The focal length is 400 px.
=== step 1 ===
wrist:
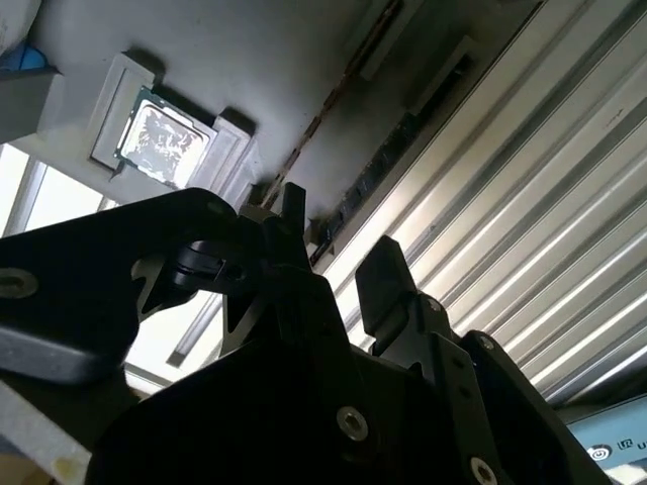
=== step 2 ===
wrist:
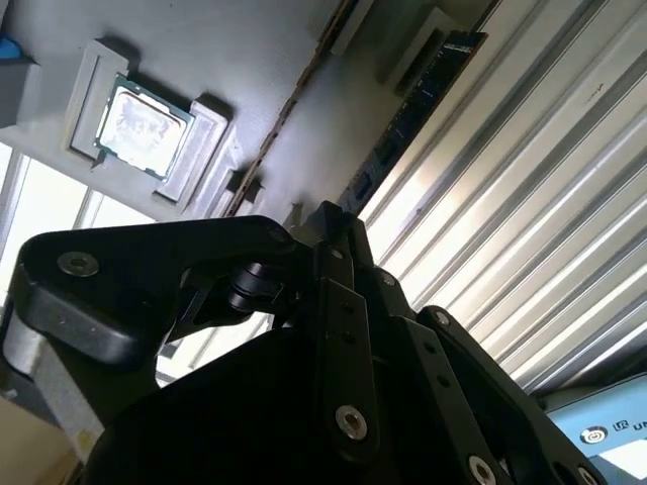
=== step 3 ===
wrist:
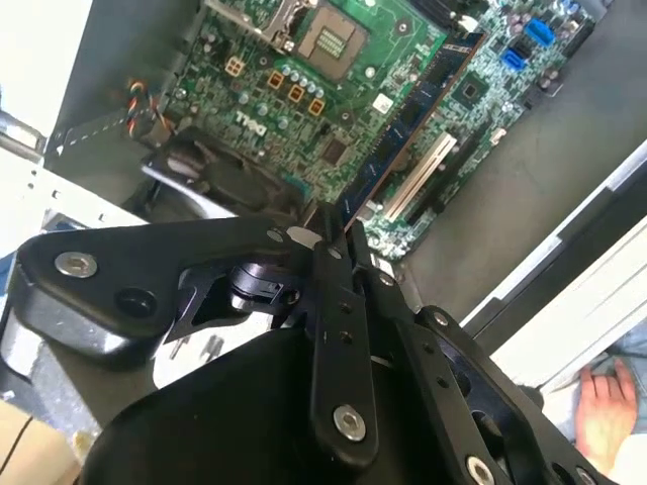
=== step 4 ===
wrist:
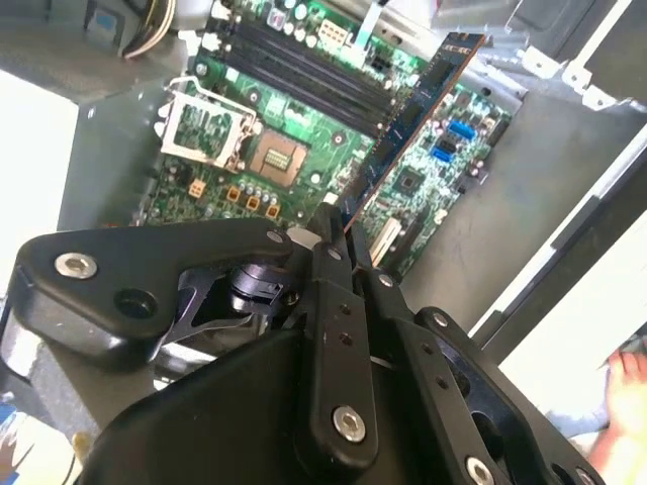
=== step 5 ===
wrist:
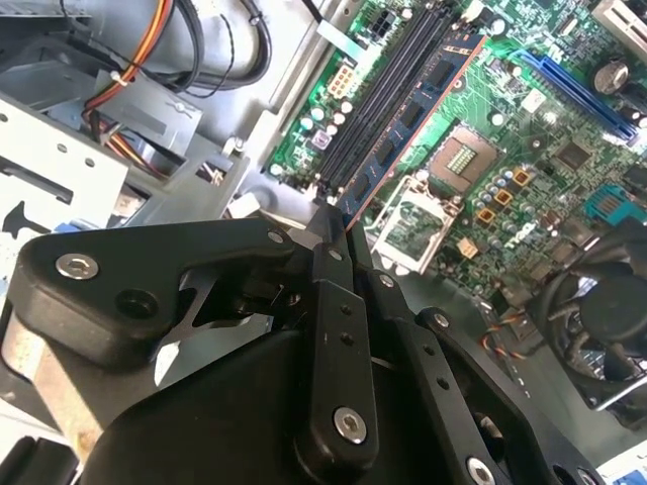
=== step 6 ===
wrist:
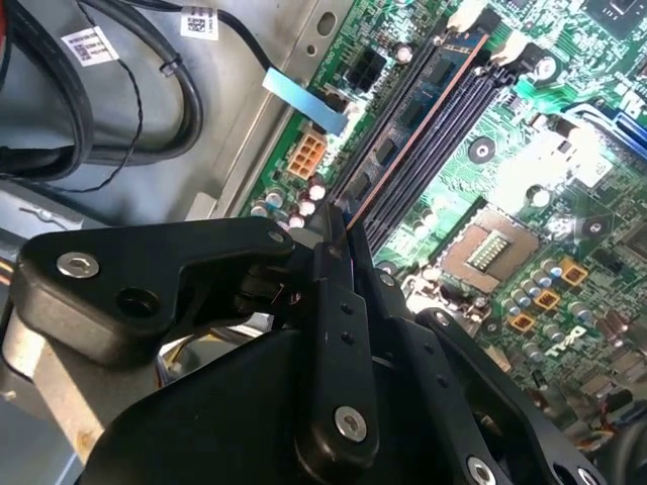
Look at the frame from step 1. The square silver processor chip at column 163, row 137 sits 18.1 cm from the camera.
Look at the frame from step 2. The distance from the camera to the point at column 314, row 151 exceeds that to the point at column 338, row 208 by 4.4 cm.
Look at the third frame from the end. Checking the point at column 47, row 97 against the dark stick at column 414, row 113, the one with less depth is the dark stick at column 414, row 113.
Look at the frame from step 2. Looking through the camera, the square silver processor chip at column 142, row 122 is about 18.1 cm away.
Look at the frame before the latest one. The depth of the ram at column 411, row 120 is 14.6 cm.
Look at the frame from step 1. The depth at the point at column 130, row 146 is 18.4 cm.
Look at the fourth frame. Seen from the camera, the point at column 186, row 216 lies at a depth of 36.2 cm.
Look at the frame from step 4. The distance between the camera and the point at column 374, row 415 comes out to 6.7 cm.
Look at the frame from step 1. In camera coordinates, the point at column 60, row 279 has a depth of 6.8 cm.
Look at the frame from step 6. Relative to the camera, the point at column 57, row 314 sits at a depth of 6.3 cm.
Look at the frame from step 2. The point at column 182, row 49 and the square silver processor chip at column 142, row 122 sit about 3.7 cm from each other.
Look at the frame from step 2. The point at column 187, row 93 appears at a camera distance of 18.6 cm.
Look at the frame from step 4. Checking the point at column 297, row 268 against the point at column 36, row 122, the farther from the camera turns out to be the point at column 36, row 122.
